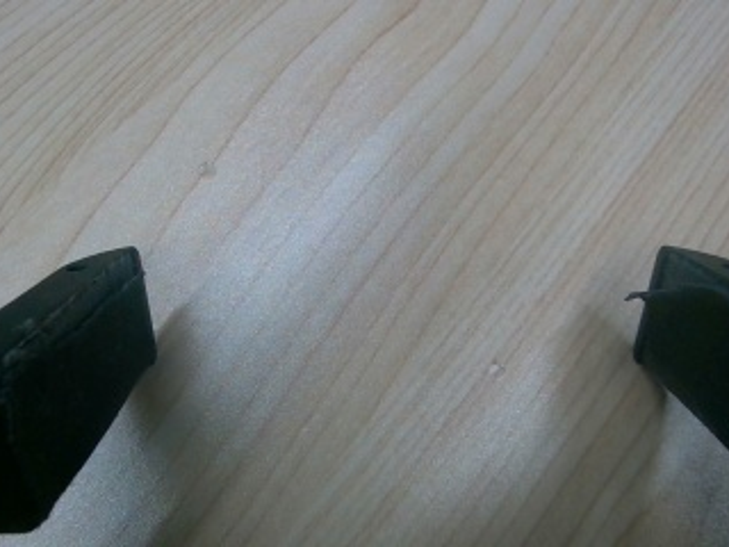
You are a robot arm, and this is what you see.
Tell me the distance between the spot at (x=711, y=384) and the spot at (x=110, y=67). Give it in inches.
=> Just about 5.6 in.
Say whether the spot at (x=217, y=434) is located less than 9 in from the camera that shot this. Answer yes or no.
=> yes
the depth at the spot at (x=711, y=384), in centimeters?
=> Maybe 7.2 cm.
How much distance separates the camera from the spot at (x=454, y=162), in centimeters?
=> Close to 11.2 cm.
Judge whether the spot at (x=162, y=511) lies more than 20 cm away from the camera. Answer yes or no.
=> no
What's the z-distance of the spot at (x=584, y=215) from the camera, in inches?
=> Close to 4.2 in.
